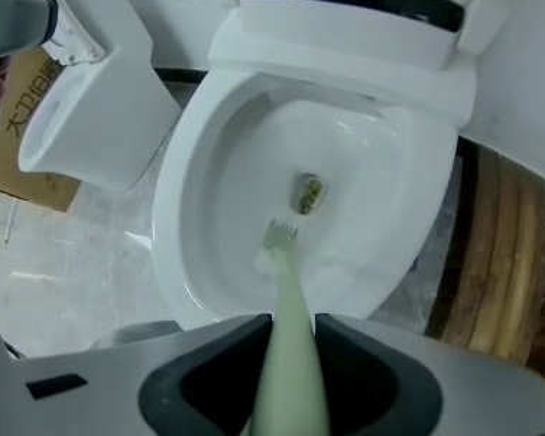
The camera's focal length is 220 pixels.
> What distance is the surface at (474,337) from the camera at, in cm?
Approx. 40 centimetres.
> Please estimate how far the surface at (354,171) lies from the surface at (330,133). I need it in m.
Approx. 0.09 metres.
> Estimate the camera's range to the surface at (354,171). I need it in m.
Approx. 0.40 metres.
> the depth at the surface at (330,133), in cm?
Approx. 41 centimetres.
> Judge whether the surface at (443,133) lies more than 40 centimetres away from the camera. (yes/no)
No.
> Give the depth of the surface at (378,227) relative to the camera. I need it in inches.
Approx. 10 inches.
